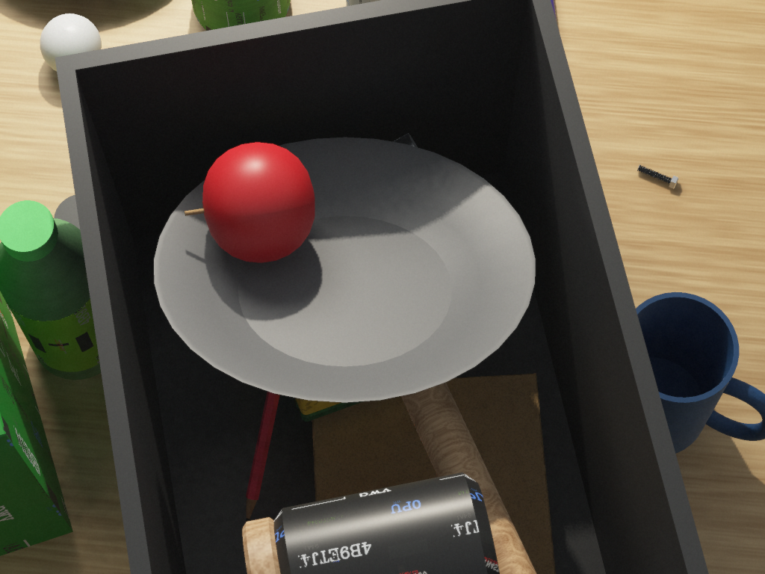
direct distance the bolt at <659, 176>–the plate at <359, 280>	10.9 inches
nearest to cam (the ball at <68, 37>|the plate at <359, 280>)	the plate
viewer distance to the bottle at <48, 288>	37.0 inches
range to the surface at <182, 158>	39.4 inches
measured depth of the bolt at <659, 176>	43.4 inches
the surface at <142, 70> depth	35.5 inches
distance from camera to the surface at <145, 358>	39.5 inches
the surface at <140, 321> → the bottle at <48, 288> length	3.5 inches
